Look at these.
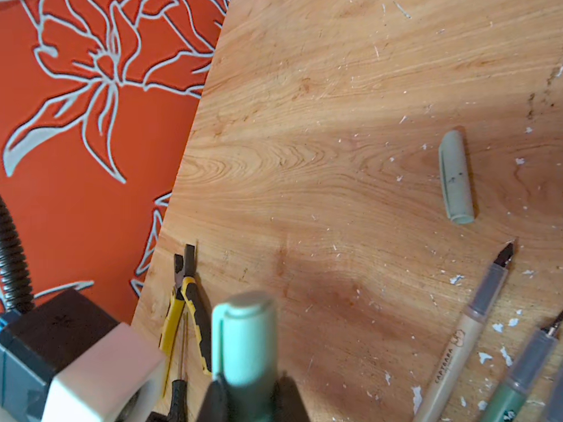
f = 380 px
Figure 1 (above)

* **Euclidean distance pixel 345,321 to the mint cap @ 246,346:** 22.6 cm
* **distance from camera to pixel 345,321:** 30.0 cm
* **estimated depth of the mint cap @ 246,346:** 8.6 cm
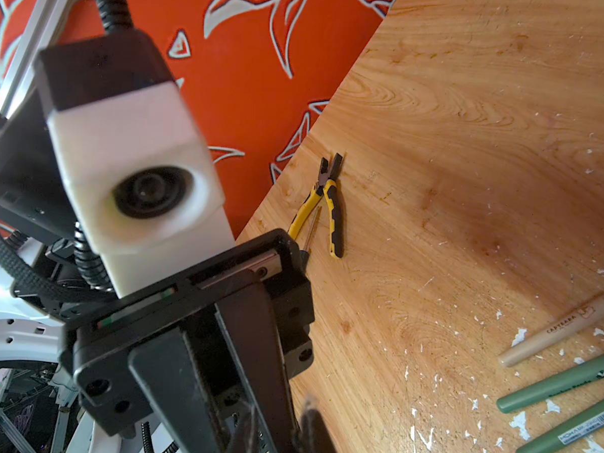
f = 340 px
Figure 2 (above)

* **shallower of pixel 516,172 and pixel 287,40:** pixel 516,172
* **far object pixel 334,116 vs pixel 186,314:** pixel 334,116
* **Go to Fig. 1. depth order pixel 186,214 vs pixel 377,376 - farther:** pixel 186,214
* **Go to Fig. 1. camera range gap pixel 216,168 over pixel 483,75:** 26.6 cm
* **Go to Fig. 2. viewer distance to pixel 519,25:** 40.3 cm
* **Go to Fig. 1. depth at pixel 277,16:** 51.4 cm
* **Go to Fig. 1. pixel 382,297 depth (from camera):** 28.1 cm
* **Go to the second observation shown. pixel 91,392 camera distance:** 11.4 cm
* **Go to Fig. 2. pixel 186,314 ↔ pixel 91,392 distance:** 4.1 cm
